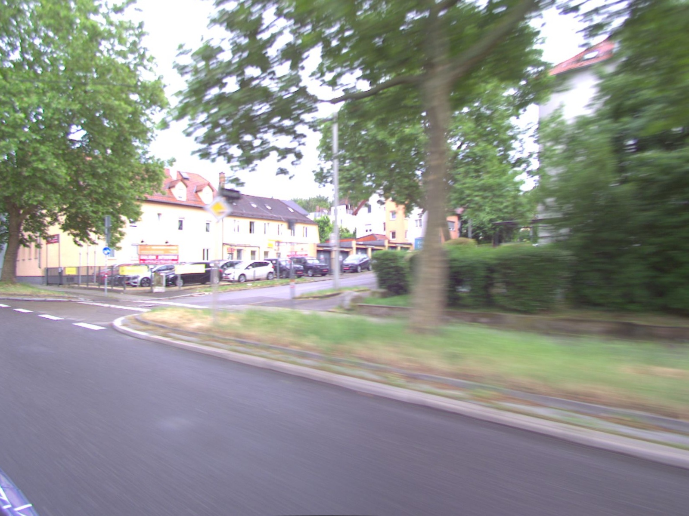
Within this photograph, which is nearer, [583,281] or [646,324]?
[646,324]

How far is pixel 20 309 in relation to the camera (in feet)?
49.5

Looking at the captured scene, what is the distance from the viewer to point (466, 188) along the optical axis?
21.6 m

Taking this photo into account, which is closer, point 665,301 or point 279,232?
point 665,301

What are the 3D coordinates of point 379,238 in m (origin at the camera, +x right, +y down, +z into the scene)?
(4.67, -2.67, 58.77)

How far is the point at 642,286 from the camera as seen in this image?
9692 mm

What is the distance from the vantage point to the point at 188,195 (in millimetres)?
46831

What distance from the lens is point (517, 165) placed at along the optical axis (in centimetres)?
2825

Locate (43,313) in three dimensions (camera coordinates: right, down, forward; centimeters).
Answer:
(-1013, 180, 1408)

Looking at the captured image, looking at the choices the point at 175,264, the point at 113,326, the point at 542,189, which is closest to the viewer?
the point at 113,326

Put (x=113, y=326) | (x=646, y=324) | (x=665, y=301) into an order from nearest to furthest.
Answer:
(x=646, y=324)
(x=665, y=301)
(x=113, y=326)

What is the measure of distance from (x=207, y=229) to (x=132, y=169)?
23973 mm

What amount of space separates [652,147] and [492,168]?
478 inches

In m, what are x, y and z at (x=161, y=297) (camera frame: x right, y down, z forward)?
(-9.91, 2.09, 22.83)

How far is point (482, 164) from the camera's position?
75.0 ft

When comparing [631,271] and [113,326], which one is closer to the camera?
[631,271]

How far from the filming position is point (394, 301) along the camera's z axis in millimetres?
14199

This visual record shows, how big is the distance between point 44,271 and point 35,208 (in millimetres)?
15542

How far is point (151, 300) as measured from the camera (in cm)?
2165

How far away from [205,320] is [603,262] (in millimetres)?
9114

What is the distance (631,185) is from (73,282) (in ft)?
111

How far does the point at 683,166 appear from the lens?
29.6ft

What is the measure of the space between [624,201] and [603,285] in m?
1.89
